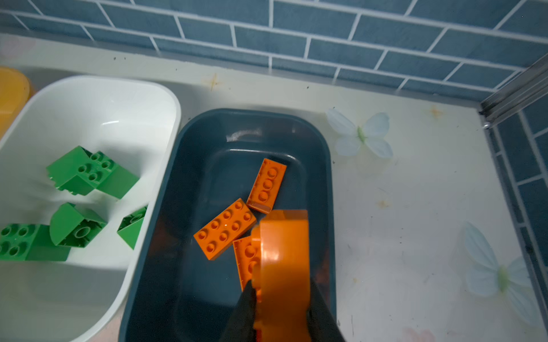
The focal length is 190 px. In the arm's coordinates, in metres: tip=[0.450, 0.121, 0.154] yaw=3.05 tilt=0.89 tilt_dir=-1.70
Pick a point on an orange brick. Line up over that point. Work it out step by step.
Orange brick: pixel (282, 260)
Going straight down, the gripper lands at: (276, 288)
Offset right in the image ~ 0.001 m
Offset up in the image ~ 0.011 m
Image right, in the arm's axes = (cos(yaw), sin(yaw)) = (cos(3.05), sin(3.05)) = (-0.996, 0.091)
Image up, in the arm's axes = (-sin(yaw), cos(yaw)) = (-0.091, -0.996)
Move = offset right * image right + offset up * image up = 0.001 * (-0.996, 0.091) + 0.011 * (-0.091, -0.996) = (-0.002, -0.011) m
Target = tip + move = (0.450, 0.121) + (-0.002, -0.011) = (0.448, 0.110) m
Distance to move = sqrt((-0.002)**2 + (-0.011)**2) = 0.011 m
Lined up already (within 0.02 m)? 0.011 < 0.02, so yes
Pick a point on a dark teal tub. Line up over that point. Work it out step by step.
Dark teal tub: pixel (326, 165)
Going straight down, the gripper lands at: (276, 288)
Offset right in the image ~ 0.056 m
Offset up in the image ~ 0.102 m
Image right, in the arm's axes = (cos(yaw), sin(yaw)) = (cos(3.05), sin(3.05)) = (-0.996, 0.091)
Image up, in the arm's axes = (-sin(yaw), cos(yaw)) = (-0.091, -0.996)
Move = offset right * image right + offset up * image up = 0.056 * (-0.996, 0.091) + 0.102 * (-0.091, -0.996) = (-0.065, -0.096) m
Target = tip + move = (0.450, 0.121) + (-0.065, -0.096) = (0.385, 0.025) m
Distance to move = sqrt((-0.065)**2 + (-0.096)**2) = 0.116 m
Lined up already (within 0.02 m)? 0.116 >= 0.02, so no
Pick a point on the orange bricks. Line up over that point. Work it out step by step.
Orange bricks: pixel (225, 229)
Going straight down, the gripper lands at: (276, 288)
Offset right in the image ~ -0.051 m
Offset up in the image ~ 0.046 m
Image right, in the arm's axes = (cos(yaw), sin(yaw)) = (cos(3.05), sin(3.05)) = (-0.996, 0.091)
Image up, in the arm's axes = (-sin(yaw), cos(yaw)) = (-0.091, -0.996)
Move = offset right * image right + offset up * image up = -0.051 * (-0.996, 0.091) + 0.046 * (-0.091, -0.996) = (0.047, -0.050) m
Target = tip + move = (0.450, 0.121) + (0.047, -0.050) = (0.497, 0.071) m
Distance to move = sqrt(0.047**2 + (-0.050)**2) = 0.069 m
Lined up already (within 0.02 m)? 0.069 >= 0.02, so no
